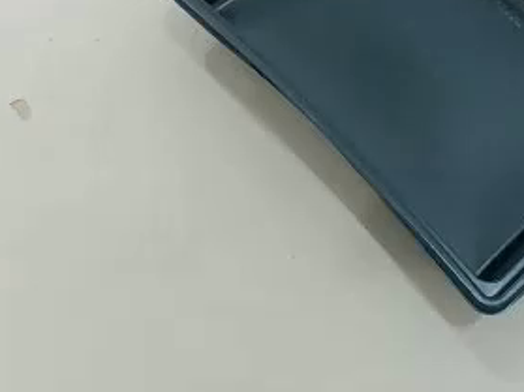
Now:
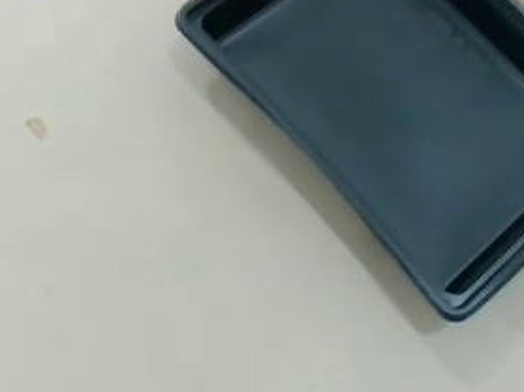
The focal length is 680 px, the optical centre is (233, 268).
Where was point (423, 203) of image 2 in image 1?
[452, 178]
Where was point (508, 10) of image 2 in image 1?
out of view
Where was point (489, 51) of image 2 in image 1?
[520, 6]
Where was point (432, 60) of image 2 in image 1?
[457, 18]
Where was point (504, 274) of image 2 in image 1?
out of view
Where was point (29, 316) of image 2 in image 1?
[16, 317]
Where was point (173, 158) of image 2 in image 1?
[169, 137]
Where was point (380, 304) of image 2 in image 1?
[405, 295]
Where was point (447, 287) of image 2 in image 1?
[481, 275]
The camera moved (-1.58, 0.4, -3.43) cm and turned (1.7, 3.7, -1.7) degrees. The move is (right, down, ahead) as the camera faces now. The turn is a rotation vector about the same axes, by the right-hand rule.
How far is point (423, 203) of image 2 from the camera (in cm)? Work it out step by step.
In image 1: (452, 178)
Lens distortion: too large to triangulate
Depth by eye ≈ 31.1 cm
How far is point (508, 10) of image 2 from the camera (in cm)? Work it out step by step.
In image 1: out of view, so can't triangulate
Depth by eye ≈ 30.6 cm
